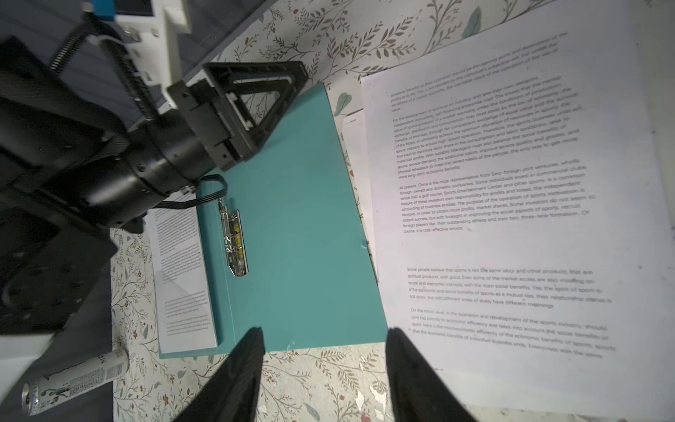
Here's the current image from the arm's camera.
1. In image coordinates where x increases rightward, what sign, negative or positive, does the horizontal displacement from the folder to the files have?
positive
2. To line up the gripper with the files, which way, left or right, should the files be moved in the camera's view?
left
